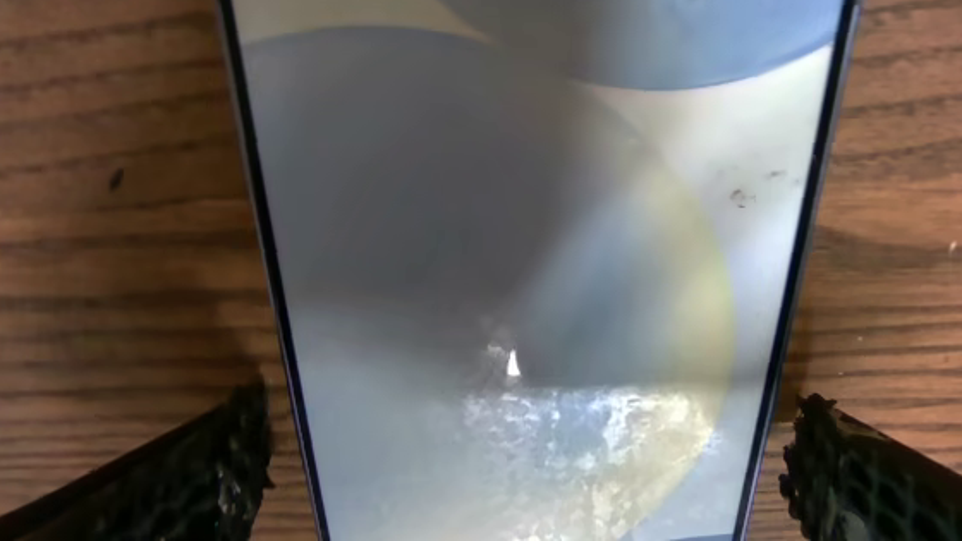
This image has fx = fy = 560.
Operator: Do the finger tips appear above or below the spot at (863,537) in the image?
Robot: The finger tips appear above the spot at (863,537) in the image.
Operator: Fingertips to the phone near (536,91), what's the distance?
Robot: That's about 5.7 centimetres.
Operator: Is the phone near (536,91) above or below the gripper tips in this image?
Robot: The phone near (536,91) appears above the gripper tips in the image.
